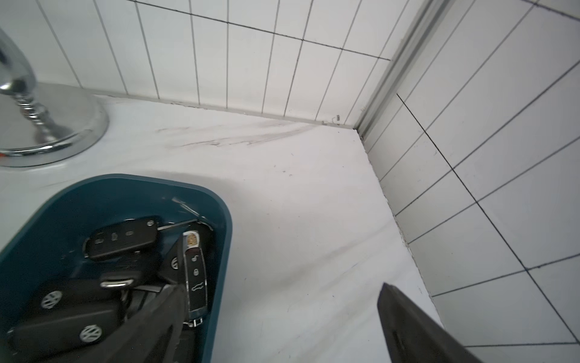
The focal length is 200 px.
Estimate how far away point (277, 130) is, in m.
0.405
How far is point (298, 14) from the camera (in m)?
0.339
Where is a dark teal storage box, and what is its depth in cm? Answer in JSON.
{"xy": [41, 255], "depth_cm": 17.7}
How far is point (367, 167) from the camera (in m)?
0.397
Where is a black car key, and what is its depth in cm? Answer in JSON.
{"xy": [130, 236], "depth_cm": 22.0}
